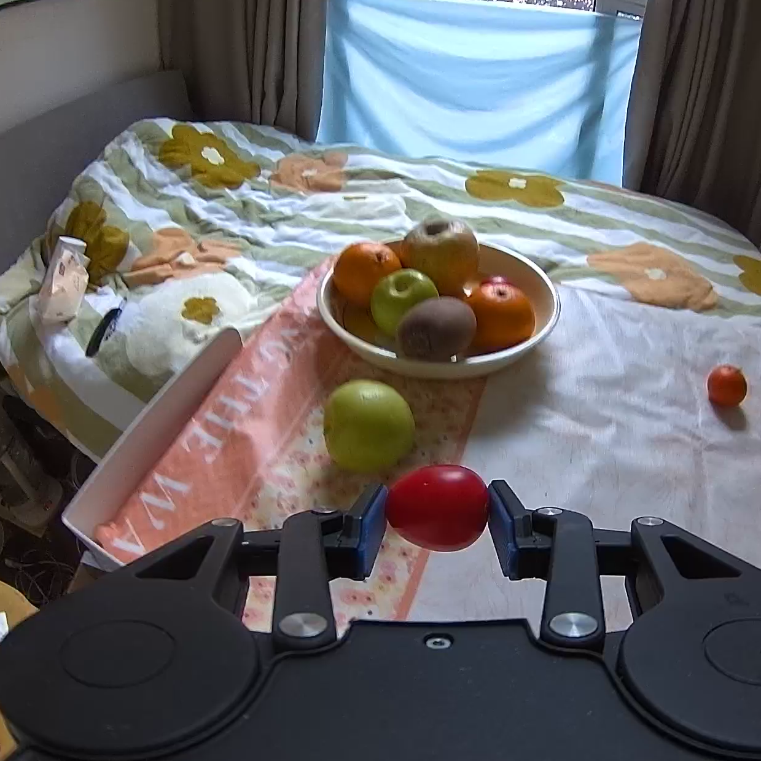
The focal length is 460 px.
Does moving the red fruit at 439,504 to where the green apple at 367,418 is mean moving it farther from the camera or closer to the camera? Farther
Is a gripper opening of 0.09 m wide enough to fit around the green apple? Yes
